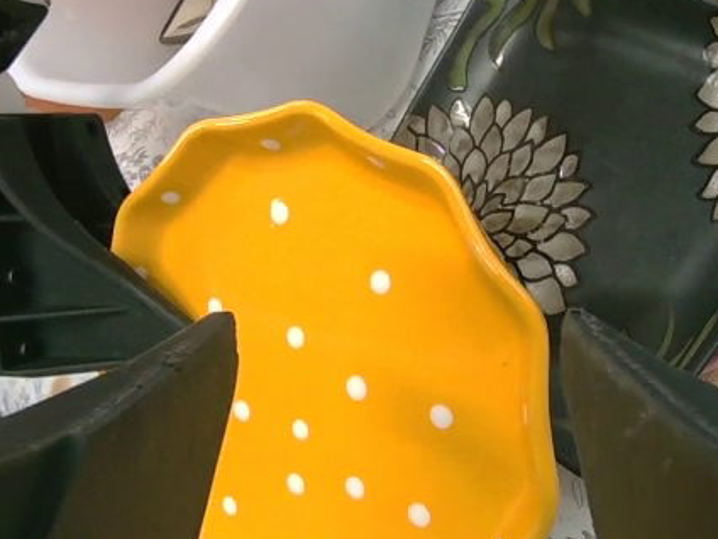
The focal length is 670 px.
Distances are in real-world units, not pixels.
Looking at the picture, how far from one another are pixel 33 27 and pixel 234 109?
0.095m

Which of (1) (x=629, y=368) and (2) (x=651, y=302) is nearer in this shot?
(1) (x=629, y=368)

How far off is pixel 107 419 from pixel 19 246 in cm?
20.2

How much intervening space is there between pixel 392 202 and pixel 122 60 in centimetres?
36.9

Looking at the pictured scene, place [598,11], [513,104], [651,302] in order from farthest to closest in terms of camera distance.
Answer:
[513,104]
[598,11]
[651,302]

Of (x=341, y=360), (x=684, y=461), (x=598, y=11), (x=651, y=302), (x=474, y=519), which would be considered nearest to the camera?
(x=684, y=461)

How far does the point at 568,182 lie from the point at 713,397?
0.224m

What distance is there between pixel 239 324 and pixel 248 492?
0.065 meters

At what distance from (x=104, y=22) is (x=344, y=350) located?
38.4 centimetres

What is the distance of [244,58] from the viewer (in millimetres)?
307

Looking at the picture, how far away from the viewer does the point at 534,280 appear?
1.002ft

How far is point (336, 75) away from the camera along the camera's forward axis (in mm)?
352

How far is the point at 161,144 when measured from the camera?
22.90 inches

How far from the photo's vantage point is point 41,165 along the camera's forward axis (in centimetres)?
28.6

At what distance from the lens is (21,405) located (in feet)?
2.163

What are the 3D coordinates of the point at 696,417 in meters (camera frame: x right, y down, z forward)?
(0.044, 0.019, 0.084)

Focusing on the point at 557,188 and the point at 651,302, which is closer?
the point at 651,302

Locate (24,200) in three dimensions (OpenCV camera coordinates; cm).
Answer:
(-12.3, -2.6, 25.2)

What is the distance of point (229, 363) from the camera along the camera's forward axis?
5.73 inches

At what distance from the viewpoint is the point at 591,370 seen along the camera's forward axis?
0.122 m

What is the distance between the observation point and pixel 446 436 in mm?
209

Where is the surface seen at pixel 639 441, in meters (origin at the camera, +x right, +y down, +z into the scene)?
(0.042, 0.026, 0.097)

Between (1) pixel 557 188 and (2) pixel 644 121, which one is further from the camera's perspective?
(1) pixel 557 188
